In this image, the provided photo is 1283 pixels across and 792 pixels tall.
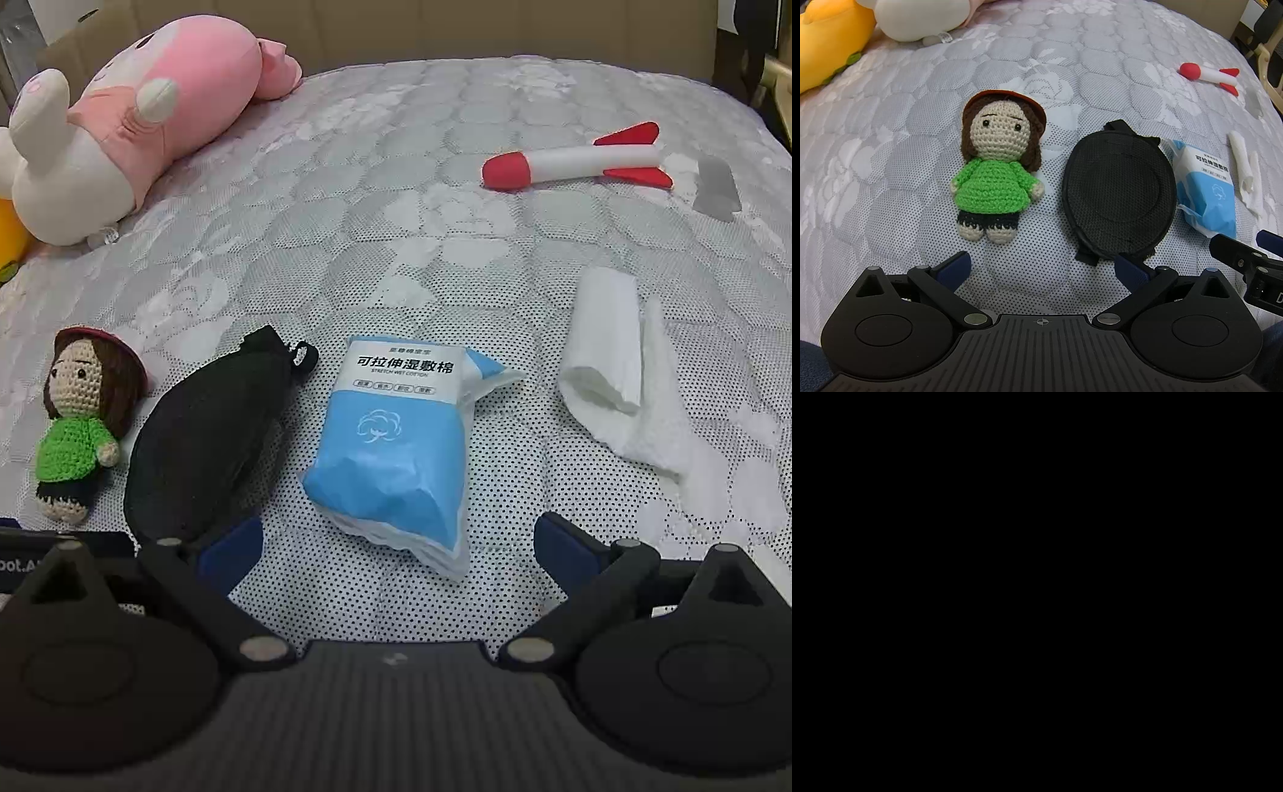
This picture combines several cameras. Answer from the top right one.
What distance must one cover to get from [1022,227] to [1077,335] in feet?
0.465

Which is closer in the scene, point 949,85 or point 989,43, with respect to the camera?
point 949,85

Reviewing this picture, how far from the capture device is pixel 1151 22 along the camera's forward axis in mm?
376

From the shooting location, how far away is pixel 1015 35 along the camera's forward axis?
0.301 metres

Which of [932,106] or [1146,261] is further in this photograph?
[932,106]

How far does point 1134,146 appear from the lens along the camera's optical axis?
203 millimetres

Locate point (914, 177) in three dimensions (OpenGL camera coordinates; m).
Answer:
(-0.131, 0.020, -0.204)

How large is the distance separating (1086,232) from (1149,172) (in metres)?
0.084

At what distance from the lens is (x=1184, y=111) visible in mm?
261

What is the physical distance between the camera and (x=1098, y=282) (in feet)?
0.587

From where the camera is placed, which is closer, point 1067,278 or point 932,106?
point 1067,278

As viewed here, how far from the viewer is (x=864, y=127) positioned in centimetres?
22.6

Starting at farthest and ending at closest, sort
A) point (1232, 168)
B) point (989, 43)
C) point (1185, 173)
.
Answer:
1. point (989, 43)
2. point (1232, 168)
3. point (1185, 173)

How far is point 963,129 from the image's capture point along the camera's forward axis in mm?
174

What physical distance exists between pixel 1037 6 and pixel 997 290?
0.523m

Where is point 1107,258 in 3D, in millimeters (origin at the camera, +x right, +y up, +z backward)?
(50, -46, -164)

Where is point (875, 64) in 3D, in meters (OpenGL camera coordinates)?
(-0.312, 0.249, -0.277)

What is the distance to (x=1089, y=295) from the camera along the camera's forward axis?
175 mm

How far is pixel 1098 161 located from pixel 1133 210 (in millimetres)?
54

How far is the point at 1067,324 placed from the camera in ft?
0.197

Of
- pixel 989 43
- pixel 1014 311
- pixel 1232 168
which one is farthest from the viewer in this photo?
pixel 989 43

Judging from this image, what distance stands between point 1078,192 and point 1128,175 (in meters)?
0.050

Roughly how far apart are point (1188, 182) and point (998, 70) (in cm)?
26.6
